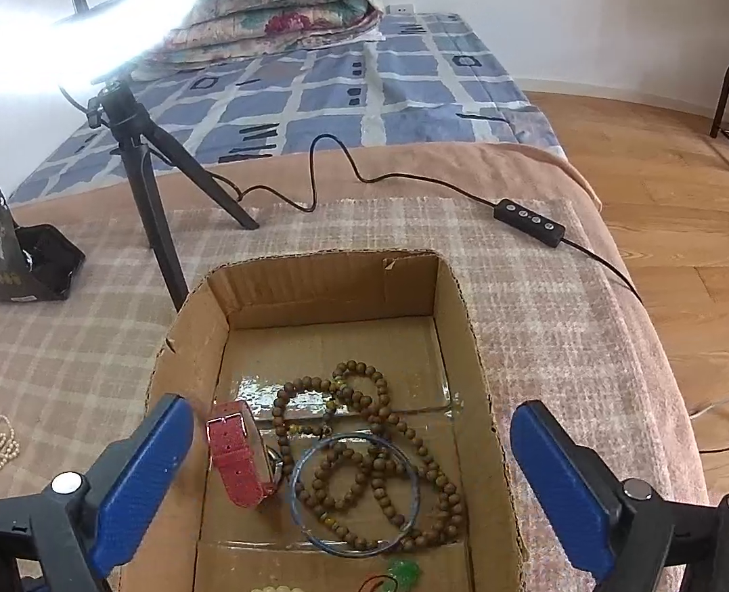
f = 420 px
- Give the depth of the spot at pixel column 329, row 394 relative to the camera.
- roughly 260 mm
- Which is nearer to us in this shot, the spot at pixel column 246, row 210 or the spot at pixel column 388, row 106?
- the spot at pixel column 246, row 210
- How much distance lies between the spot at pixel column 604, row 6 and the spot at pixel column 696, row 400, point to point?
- roughly 1397 mm
